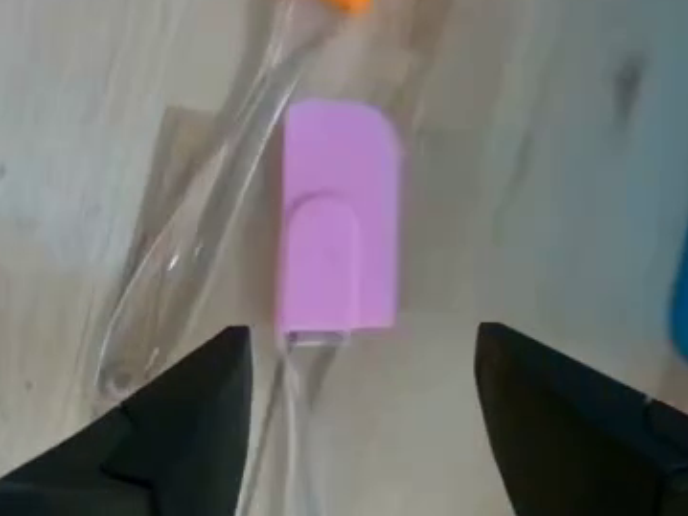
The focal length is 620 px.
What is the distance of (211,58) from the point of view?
0.510ft

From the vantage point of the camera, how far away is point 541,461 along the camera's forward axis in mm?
86

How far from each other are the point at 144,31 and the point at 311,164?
2.06 inches

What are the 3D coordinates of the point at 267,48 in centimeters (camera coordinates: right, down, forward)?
(-2.0, -5.4, 15.9)

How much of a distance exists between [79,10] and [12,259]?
6.2 centimetres

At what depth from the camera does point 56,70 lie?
14.6 centimetres

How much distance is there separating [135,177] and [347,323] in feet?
0.214

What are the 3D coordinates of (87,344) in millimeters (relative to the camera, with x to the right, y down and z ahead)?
(-64, 21, 152)

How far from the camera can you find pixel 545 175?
18.3cm

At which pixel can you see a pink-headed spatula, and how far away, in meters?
[340,238], 0.162 meters

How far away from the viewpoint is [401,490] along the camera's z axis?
0.177 meters

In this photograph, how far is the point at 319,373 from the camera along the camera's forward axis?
0.168 metres

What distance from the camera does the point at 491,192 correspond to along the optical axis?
7.03 inches

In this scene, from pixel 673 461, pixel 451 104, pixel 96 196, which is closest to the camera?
pixel 673 461

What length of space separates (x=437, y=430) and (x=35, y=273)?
11.5cm

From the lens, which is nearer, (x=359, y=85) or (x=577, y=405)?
(x=577, y=405)

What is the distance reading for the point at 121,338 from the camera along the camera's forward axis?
15.4 centimetres

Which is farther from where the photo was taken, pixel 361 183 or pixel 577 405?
pixel 361 183
